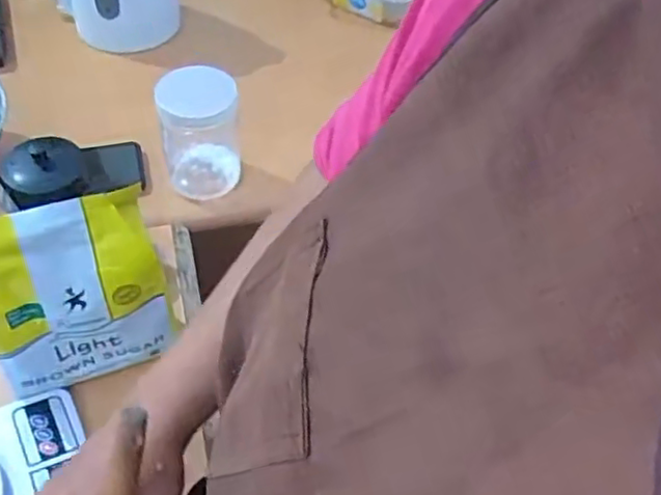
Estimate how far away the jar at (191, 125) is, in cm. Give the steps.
Edge pixels: (190, 65), (214, 198)
Real size ≈ 15.7 cm
Size in pixels = √((214 - 190)² + (198 - 65)²) = 135 px
Focal length ≈ 690 px
Distance = focal length × real size / size in pixels = 690 × 15.7 / 135 = 80.2 cm
